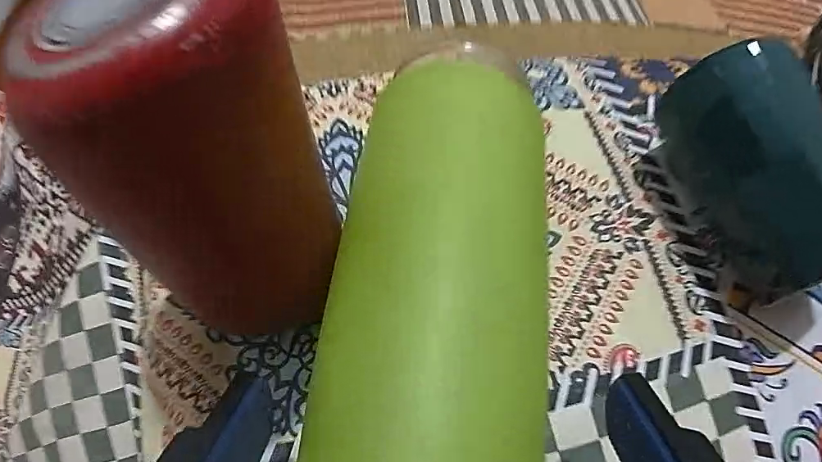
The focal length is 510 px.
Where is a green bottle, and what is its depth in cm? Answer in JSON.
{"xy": [429, 341], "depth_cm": 10.5}
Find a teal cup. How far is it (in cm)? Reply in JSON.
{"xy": [759, 161], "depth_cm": 14.6}
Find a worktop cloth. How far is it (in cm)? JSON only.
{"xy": [603, 227], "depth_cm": 19.2}
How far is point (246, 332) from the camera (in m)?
0.147
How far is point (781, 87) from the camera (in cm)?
14.1
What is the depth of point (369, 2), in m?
0.523
